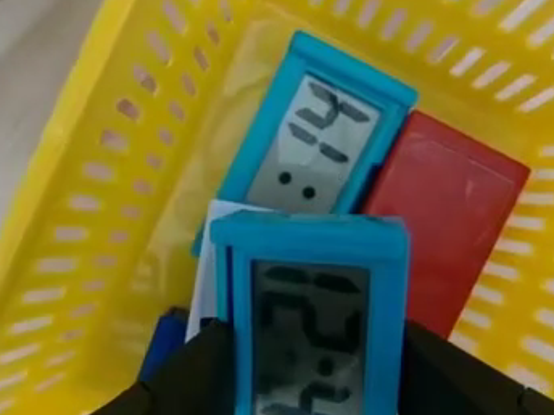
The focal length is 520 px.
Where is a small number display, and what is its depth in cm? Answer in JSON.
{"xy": [311, 301], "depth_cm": 9.6}
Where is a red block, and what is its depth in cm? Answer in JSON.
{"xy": [450, 182], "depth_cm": 12.1}
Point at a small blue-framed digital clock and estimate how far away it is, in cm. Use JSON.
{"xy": [335, 106], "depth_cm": 12.4}
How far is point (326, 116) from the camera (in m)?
0.125
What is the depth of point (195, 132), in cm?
14.2
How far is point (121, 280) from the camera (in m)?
0.143
